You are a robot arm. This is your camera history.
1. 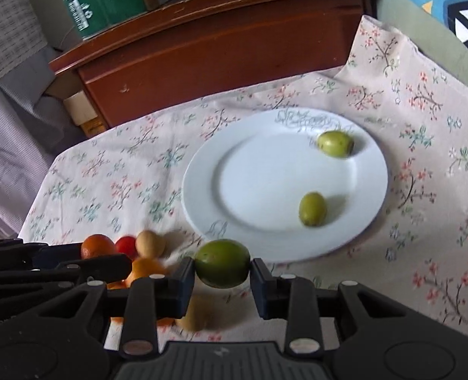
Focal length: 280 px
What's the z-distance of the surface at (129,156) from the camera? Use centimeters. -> 38.7
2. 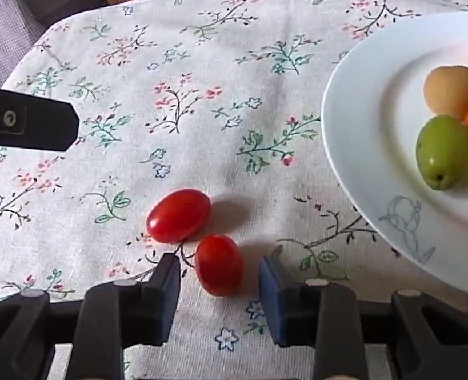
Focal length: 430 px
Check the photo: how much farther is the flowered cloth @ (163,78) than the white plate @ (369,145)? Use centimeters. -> 9.8
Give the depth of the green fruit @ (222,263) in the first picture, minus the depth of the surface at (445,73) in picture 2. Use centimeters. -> -5.2
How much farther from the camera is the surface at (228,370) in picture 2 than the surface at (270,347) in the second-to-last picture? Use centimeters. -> 9.3
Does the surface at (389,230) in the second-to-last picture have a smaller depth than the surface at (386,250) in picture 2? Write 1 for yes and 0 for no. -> 0
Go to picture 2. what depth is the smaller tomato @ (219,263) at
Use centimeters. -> 16.6
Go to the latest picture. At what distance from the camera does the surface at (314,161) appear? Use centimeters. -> 20.7
